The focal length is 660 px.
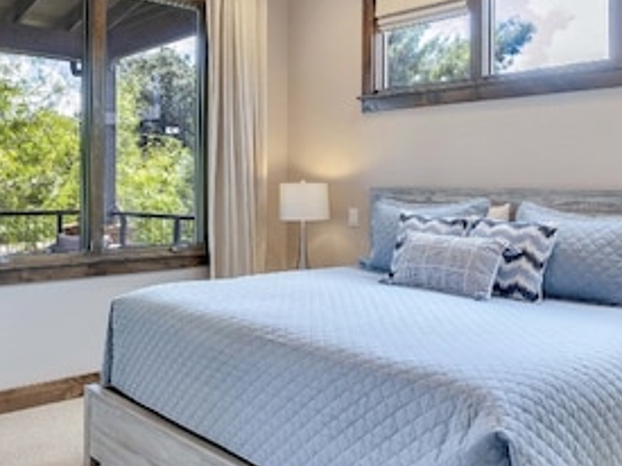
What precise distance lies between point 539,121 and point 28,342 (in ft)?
10.0

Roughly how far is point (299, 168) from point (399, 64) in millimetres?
1045

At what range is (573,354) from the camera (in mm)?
2088

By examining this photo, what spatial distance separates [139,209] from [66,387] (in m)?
1.19

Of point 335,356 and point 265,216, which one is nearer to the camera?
point 335,356

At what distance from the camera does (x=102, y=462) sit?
110 inches

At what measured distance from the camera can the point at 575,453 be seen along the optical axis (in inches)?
71.0

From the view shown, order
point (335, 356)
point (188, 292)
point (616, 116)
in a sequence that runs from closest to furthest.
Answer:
point (335, 356)
point (188, 292)
point (616, 116)

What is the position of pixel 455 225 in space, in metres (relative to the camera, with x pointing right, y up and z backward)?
(0.68, 0.05, -3.41)

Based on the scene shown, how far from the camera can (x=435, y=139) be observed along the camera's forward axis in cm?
416

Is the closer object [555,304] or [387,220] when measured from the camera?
[555,304]

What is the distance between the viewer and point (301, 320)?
7.77 ft

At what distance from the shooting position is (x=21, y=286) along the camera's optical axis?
353 cm

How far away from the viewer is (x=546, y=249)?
121 inches

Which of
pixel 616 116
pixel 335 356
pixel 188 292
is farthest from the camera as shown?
pixel 616 116

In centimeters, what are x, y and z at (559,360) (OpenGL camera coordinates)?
(66, -34, -201)

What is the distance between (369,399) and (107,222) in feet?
8.41

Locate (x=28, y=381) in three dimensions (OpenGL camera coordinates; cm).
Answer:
(-161, -84, -360)

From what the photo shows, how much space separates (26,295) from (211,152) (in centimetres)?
152

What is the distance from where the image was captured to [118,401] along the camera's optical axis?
271 cm

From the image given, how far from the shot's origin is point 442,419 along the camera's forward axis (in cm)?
177

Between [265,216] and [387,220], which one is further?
[265,216]

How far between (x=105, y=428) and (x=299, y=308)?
1009 mm
